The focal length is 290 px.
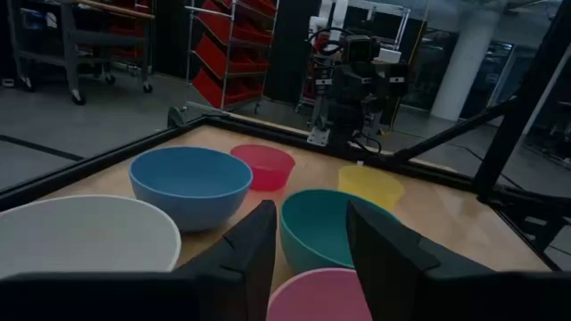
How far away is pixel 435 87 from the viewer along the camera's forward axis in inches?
185.96

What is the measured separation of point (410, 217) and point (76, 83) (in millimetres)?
3593

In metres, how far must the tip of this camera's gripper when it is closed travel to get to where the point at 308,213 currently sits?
0.270

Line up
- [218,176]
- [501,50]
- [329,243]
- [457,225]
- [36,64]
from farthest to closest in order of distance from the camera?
1. [501,50]
2. [36,64]
3. [457,225]
4. [218,176]
5. [329,243]

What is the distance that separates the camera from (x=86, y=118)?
2.644m

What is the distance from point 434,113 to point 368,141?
476.8 centimetres

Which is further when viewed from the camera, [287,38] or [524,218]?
[287,38]

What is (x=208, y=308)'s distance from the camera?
38 millimetres

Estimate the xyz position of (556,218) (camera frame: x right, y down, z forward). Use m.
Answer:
(0.583, 0.119, 0.621)

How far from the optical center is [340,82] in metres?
0.545

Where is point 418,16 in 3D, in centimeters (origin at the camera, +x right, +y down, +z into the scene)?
(185.0, -207.5, 404.0)

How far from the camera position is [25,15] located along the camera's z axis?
2951 millimetres

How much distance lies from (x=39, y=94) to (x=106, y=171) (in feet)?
11.417

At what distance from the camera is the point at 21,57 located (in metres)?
2.979

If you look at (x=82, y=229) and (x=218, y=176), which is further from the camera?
(x=218, y=176)

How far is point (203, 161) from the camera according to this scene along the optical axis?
42.6 cm

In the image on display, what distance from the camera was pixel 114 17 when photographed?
11.321 feet

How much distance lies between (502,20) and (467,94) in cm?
114.4

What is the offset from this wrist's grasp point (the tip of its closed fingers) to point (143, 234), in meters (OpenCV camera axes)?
(-0.142, 0.046, 0.153)

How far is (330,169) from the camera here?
0.661m

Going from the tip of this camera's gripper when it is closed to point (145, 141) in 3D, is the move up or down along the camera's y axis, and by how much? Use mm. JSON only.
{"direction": "up", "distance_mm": 63}

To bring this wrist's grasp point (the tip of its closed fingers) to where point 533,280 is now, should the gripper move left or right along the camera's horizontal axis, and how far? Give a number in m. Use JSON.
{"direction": "right", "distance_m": 0.021}

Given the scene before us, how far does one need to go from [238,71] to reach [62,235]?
3034 millimetres

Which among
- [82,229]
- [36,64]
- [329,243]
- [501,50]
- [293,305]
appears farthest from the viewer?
[501,50]

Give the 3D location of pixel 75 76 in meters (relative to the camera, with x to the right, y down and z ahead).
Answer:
(-2.207, -0.907, 2.969)

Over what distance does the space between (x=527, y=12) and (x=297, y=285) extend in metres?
5.877
